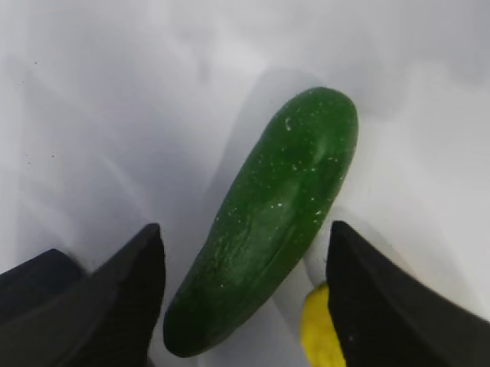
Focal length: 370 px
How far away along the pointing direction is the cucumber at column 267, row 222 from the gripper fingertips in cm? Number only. 2.5
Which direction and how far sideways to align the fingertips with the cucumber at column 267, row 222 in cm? right: 1.0
